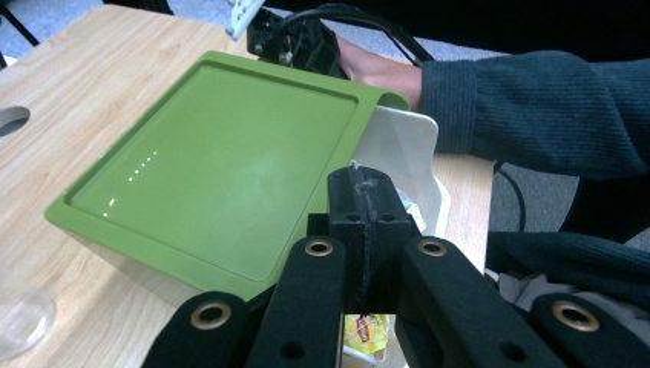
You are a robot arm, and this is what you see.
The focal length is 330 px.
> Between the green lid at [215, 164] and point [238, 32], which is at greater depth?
The farther one is point [238, 32].
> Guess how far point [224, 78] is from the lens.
21 cm, roughly.
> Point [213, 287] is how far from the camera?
Somewhere near 13 cm.
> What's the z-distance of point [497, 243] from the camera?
Its depth is about 41 cm.
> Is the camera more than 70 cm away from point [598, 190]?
No.
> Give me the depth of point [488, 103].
The camera is 28 cm from point [488, 103].
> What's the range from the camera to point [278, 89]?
It's 20 cm away.
